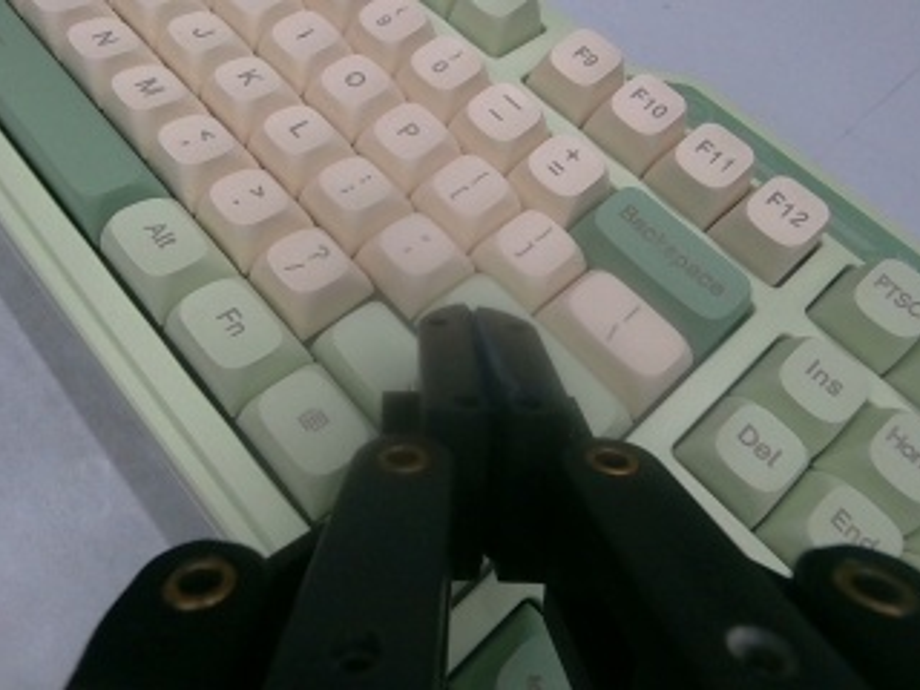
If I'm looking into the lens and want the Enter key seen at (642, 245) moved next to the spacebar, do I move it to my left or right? right
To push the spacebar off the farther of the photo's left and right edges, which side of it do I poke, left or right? left
